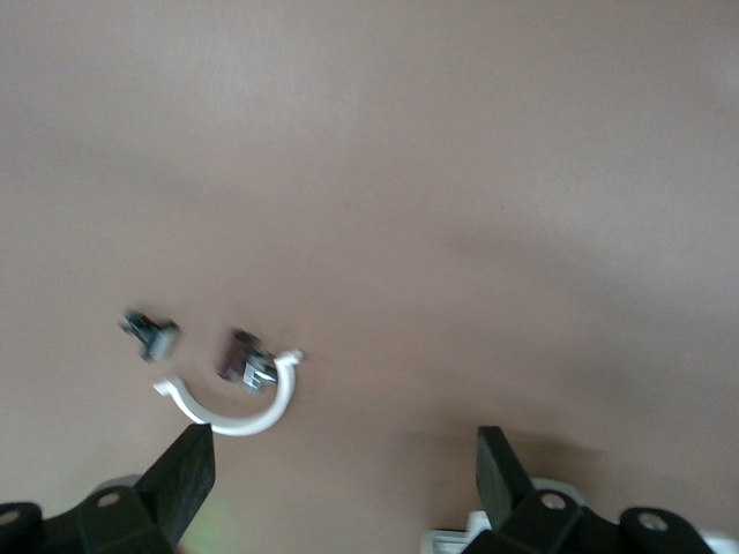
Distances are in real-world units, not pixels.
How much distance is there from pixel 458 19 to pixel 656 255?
0.346m

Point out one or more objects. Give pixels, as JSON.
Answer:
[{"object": "ring", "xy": [239, 426]}]

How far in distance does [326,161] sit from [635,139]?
1.119 ft

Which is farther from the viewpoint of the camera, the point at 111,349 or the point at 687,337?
the point at 111,349

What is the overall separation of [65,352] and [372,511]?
481 mm

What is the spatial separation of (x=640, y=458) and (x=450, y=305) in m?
0.334

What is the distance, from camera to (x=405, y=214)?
0.523 metres

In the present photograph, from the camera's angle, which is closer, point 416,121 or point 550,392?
point 416,121

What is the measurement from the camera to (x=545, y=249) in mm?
522

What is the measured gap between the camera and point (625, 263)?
520 millimetres

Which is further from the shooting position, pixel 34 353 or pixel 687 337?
pixel 34 353

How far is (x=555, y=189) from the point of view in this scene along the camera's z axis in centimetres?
50.3

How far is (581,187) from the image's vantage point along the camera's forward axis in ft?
1.643

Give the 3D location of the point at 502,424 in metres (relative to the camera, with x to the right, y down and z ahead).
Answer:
(0.171, 0.187, 0.588)

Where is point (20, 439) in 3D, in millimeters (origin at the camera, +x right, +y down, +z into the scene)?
(-515, 230, 648)

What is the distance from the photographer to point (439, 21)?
0.466 m

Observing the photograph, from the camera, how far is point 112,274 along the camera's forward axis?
1.870 feet

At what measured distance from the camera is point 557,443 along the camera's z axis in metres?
0.591
